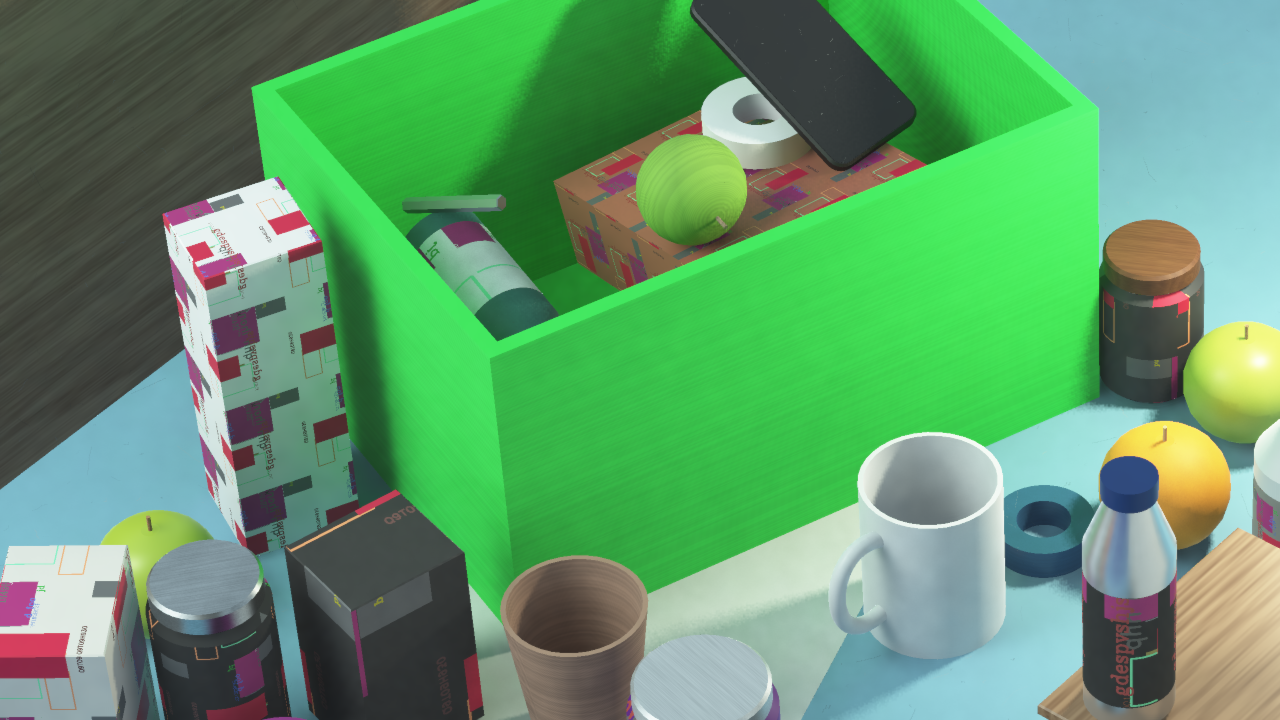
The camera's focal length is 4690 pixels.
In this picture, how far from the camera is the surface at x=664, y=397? About 2.66 m.
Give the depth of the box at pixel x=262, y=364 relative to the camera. About 2.71 m.
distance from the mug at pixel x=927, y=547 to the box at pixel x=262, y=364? About 0.40 m.
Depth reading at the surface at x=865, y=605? About 2.70 m.
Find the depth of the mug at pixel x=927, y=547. About 2.63 m.
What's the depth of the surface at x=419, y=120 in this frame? About 2.85 m.
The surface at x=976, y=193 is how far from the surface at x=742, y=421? About 0.19 m.
